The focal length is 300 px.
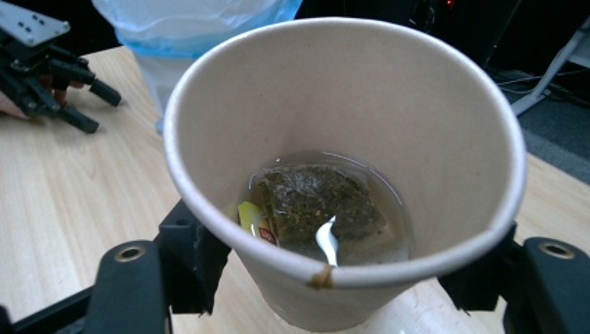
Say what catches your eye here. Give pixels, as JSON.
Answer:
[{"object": "paper cup", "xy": [340, 167]}]

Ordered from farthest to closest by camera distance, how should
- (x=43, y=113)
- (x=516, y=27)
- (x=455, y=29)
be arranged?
(x=455, y=29), (x=516, y=27), (x=43, y=113)

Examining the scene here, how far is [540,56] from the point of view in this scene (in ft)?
5.794

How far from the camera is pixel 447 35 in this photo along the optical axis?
6.325ft

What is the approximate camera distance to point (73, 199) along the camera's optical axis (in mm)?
327

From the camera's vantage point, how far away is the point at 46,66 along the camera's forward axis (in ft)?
1.256

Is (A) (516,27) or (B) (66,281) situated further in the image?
(A) (516,27)

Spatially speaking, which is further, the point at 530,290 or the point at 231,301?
the point at 231,301

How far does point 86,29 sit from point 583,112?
2466 mm

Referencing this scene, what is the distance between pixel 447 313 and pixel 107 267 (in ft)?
0.935

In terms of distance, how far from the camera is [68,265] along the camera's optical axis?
0.277 m

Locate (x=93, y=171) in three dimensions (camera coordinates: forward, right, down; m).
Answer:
(0.356, -0.238, 0.006)

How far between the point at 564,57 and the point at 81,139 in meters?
2.003

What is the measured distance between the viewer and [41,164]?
360mm

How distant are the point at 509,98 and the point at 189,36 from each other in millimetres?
1932

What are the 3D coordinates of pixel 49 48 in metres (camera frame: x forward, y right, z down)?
(0.381, -0.311, -0.151)

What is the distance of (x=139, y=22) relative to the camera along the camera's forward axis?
0.920 feet

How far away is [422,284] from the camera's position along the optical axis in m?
0.279
